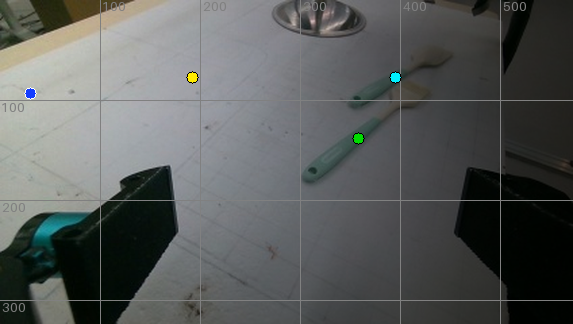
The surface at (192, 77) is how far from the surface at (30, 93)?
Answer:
approx. 15.9 cm
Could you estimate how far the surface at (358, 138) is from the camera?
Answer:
approx. 27.1 cm
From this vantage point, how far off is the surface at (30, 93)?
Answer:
approx. 29.4 cm
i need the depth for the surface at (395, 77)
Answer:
approx. 35.0 cm
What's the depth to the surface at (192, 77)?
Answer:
approx. 33.1 cm
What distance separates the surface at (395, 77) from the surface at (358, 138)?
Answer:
approx. 12.9 cm
